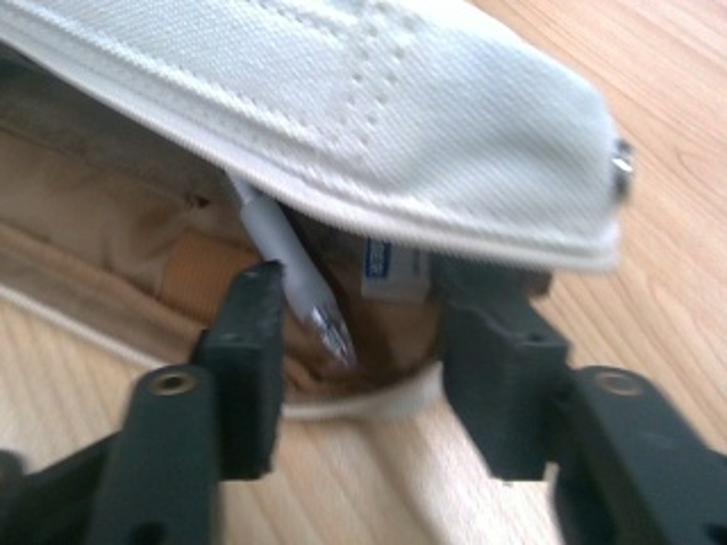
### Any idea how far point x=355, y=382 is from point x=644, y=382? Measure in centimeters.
7.5 centimetres

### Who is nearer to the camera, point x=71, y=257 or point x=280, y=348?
point x=280, y=348

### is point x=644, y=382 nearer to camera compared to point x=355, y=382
yes

